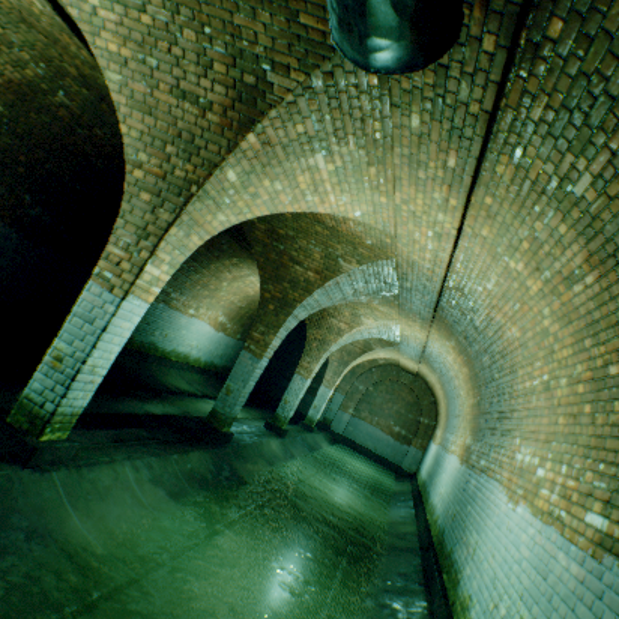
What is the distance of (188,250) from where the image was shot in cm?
556

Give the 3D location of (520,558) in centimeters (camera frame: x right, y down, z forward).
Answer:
(200, 233, 447)

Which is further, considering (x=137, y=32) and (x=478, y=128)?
(x=137, y=32)

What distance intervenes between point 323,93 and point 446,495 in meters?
9.12

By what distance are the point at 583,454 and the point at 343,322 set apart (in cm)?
1030

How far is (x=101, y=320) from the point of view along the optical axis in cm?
507

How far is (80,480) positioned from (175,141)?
3.67 m

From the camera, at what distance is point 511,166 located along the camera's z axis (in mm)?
3894

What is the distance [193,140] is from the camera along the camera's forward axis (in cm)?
479

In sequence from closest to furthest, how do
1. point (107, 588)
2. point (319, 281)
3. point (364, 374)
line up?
point (107, 588) < point (319, 281) < point (364, 374)

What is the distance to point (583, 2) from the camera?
2317 mm

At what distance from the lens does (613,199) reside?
3.03 m

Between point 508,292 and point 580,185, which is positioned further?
point 508,292

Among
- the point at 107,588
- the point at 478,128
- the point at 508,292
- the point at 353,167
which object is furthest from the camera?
the point at 508,292

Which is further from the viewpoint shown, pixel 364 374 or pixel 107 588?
pixel 364 374

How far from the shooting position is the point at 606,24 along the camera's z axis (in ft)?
7.57

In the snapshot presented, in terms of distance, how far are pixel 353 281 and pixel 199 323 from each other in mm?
9718

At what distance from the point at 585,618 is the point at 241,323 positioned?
18925 mm

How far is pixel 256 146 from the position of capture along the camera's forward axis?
471 centimetres

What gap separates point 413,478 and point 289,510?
12.1 metres

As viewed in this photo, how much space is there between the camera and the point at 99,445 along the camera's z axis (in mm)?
6370

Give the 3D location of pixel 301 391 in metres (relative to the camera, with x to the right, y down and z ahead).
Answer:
(-0.21, 2.44, 14.60)

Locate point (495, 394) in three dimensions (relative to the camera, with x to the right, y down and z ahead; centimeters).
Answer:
(328, 148, 830)
